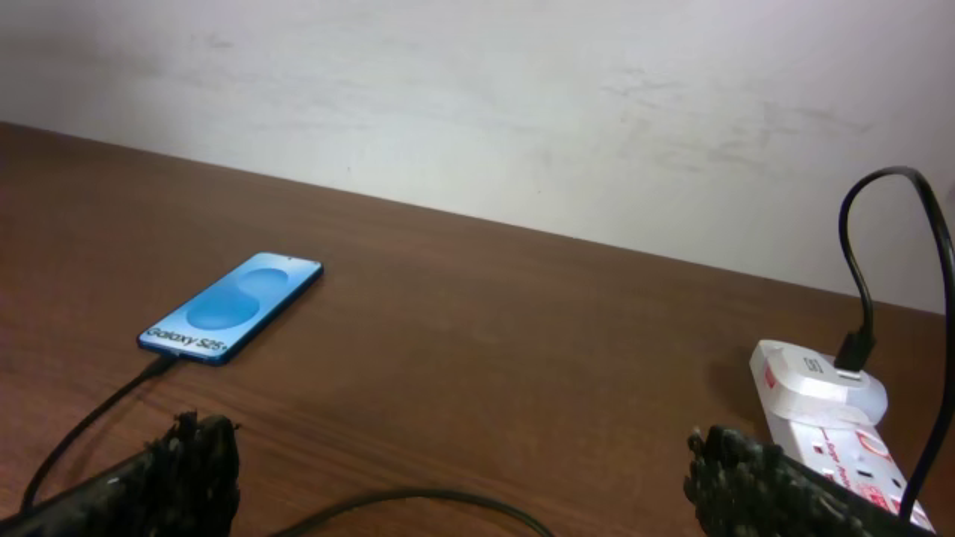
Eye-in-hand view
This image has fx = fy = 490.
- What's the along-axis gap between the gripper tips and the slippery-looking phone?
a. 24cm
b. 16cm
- a
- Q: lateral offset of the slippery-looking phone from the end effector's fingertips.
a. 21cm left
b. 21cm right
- a
